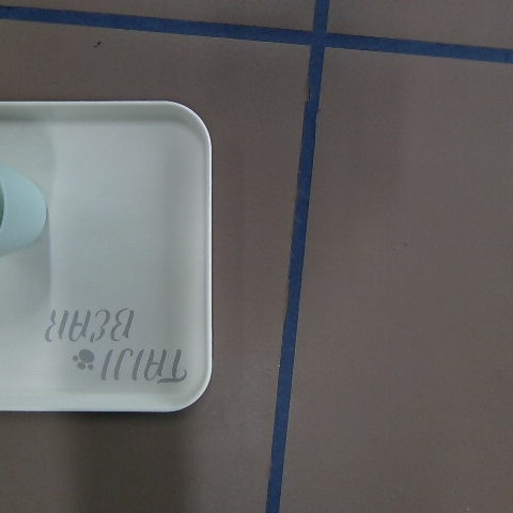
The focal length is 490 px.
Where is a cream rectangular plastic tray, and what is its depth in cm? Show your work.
Pixel: (91, 320)
Edges: (58, 103), (58, 409)
Apparent size = 409 - 103 = 306 px
Physical size: about 22.6 cm
Distance from the camera = focal length * physical size / apparent size = 490 * 22.6 / 306 = 36.2 cm
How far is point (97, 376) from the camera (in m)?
0.37
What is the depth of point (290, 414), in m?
0.37
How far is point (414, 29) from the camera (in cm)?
35.8
